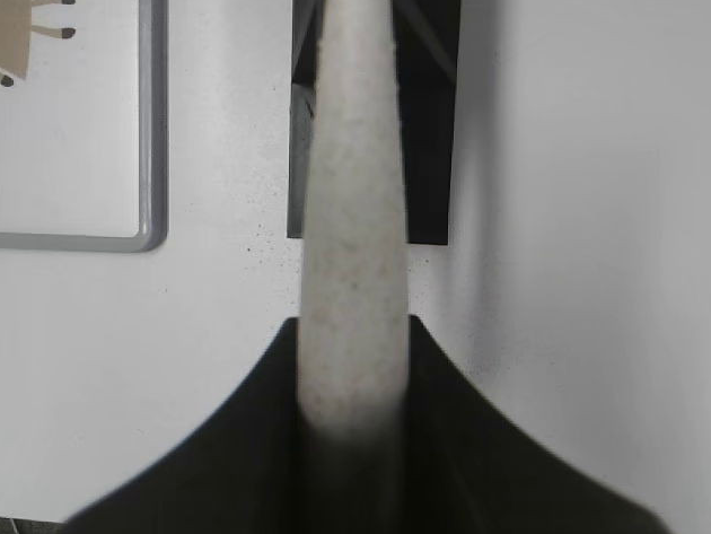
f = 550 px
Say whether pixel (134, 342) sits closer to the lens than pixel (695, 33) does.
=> No
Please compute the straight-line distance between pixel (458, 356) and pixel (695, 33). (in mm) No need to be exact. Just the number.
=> 183
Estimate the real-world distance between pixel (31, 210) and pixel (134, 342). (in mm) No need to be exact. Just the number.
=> 83
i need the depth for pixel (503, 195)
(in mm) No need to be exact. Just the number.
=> 263
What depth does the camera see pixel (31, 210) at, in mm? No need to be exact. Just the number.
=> 278
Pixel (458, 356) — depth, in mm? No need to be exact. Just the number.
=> 276
